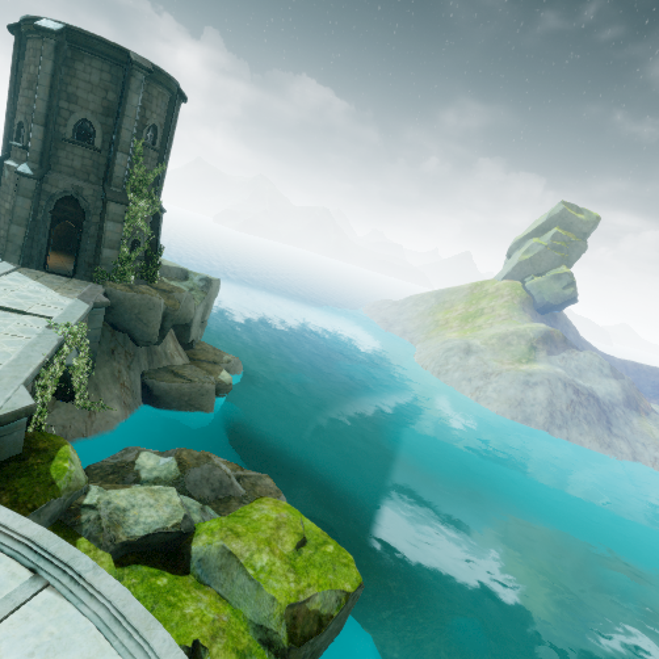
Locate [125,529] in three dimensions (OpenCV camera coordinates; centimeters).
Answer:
(-438, 430, 855)

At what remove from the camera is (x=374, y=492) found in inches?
1275

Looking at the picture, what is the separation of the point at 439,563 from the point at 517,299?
43.7 meters

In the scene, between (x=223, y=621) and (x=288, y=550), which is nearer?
(x=223, y=621)

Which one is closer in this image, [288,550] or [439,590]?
[288,550]

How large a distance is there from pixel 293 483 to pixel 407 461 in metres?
9.17

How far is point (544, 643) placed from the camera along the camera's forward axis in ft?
79.7

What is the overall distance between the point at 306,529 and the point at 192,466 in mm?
4322

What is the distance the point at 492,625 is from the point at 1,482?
24869 mm

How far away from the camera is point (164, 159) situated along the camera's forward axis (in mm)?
20794

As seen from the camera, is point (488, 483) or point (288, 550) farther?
point (488, 483)

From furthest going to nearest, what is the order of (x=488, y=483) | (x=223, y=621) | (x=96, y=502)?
(x=488, y=483) > (x=96, y=502) > (x=223, y=621)

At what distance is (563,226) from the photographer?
67.3m

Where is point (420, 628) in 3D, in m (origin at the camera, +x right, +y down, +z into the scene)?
(4.10, 13.69, 19.30)

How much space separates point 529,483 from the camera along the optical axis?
108ft

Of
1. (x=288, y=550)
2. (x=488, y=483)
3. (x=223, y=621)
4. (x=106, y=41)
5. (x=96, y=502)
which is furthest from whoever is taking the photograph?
(x=488, y=483)

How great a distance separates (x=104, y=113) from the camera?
17362 mm

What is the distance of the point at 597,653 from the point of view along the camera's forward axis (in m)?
23.1

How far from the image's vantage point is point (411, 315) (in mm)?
68843

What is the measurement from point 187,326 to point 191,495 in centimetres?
1534

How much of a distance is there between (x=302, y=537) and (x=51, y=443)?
20.5 feet

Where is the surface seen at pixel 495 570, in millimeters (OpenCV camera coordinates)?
(10691, 15753, 27997)

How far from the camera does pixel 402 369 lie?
49876mm
